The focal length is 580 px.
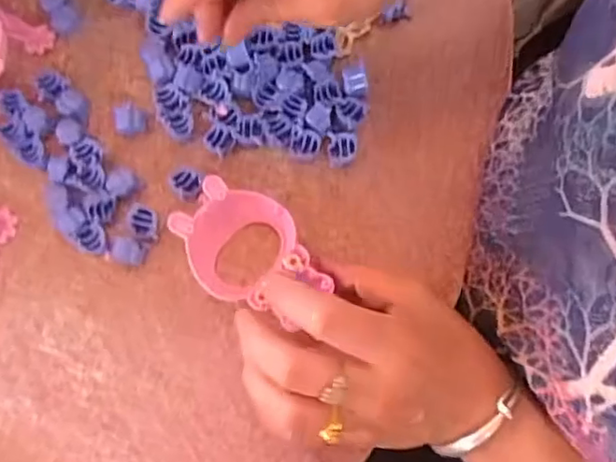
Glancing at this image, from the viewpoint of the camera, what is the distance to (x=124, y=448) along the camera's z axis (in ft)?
1.014

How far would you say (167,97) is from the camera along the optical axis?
35.5 centimetres

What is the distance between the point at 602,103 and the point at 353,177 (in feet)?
0.504

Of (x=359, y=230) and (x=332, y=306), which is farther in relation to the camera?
(x=359, y=230)

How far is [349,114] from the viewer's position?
1.165 ft

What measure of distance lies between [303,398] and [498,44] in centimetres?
26.4

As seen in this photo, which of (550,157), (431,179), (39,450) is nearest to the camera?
(550,157)

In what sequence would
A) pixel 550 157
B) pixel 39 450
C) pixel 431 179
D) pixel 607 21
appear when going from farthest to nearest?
pixel 431 179
pixel 39 450
pixel 550 157
pixel 607 21

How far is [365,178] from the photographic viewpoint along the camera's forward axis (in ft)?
1.179

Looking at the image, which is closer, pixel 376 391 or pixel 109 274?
pixel 376 391

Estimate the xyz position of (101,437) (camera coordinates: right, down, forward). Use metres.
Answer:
(-0.112, 0.112, 0.311)

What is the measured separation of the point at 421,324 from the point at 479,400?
46mm

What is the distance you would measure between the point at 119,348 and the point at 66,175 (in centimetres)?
10.7

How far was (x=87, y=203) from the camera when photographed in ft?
1.093

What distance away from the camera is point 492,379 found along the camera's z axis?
294 millimetres

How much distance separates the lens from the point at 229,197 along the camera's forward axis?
1.070 ft

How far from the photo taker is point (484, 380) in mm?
292

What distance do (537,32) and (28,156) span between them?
2.758 feet

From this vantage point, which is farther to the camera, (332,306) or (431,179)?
(431,179)

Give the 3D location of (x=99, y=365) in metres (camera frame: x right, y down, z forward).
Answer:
(-0.117, 0.075, 0.321)

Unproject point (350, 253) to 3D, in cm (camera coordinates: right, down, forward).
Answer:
(2.5, 1.3, 33.9)

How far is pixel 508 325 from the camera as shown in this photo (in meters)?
0.299

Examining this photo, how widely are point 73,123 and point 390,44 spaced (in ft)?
0.675
